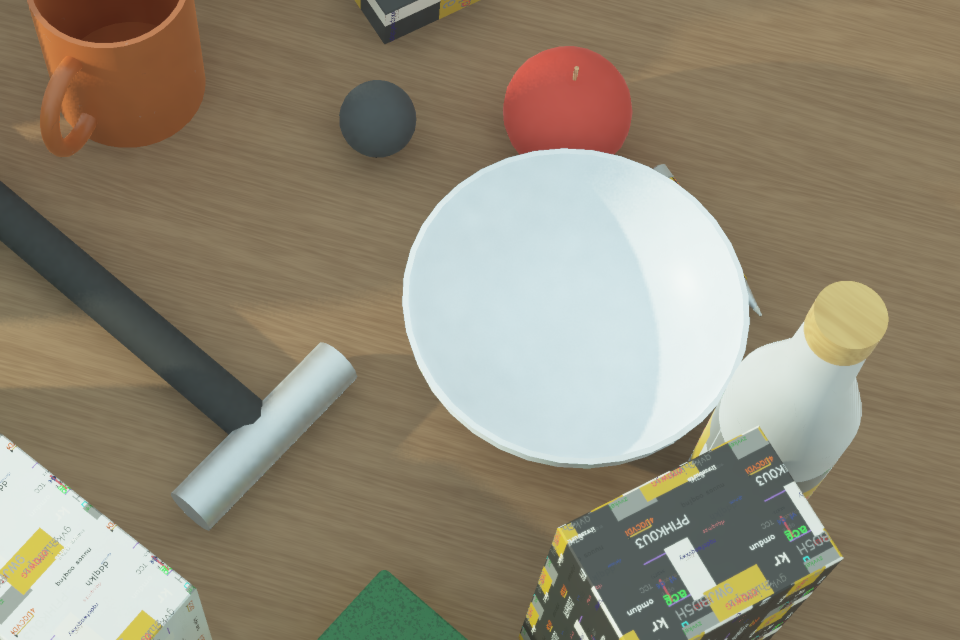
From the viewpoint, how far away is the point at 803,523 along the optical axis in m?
0.686

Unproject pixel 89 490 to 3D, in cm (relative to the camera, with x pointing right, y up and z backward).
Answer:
(-19.9, -8.7, -85.9)

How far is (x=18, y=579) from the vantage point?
738 millimetres

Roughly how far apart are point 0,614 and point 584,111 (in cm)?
39.4

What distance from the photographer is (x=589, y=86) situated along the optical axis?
2.966ft

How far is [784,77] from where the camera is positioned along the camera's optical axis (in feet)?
3.258

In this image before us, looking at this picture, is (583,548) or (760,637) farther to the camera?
(760,637)

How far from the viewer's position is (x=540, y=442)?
0.868 meters

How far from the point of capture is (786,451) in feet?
2.419

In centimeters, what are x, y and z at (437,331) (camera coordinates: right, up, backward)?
(-2.2, -0.6, -88.6)

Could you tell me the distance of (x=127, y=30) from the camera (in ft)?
3.185

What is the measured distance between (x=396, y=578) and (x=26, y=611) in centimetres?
17.9

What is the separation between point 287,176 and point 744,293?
0.863ft

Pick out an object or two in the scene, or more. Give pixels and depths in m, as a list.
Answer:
- bowl (575, 307): 0.916 m
- ball (377, 118): 0.916 m

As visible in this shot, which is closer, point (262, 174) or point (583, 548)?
point (583, 548)

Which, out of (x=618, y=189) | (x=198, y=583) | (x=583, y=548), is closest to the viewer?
(x=583, y=548)

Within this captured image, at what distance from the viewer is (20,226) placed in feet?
2.921

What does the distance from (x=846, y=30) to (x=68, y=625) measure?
574 mm
